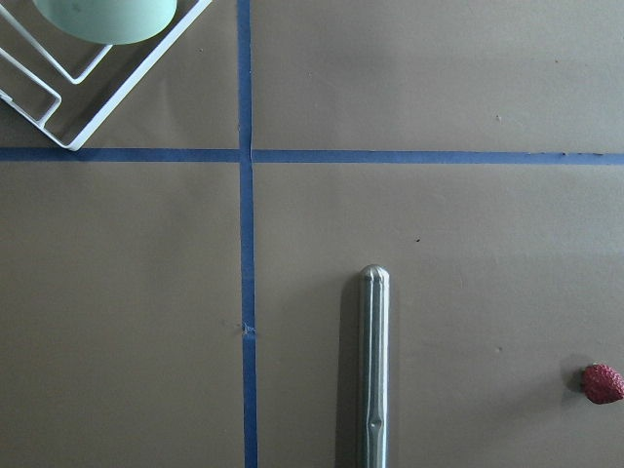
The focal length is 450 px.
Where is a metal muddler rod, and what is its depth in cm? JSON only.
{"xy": [373, 277], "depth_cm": 34.5}
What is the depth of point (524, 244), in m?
0.377
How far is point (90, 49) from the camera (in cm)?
32.5
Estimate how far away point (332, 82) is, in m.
0.352
